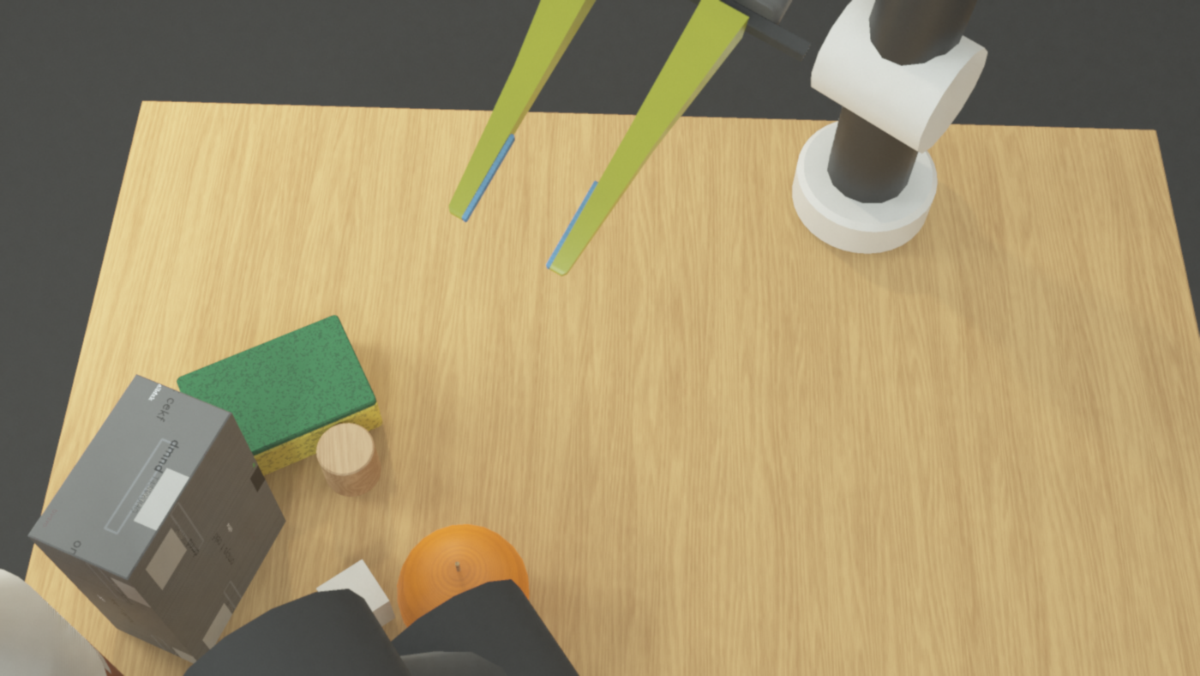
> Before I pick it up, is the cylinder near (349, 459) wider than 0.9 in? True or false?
true
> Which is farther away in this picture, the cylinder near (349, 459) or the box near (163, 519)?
cylinder
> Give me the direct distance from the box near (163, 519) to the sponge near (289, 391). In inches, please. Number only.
7
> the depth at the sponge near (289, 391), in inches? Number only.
34
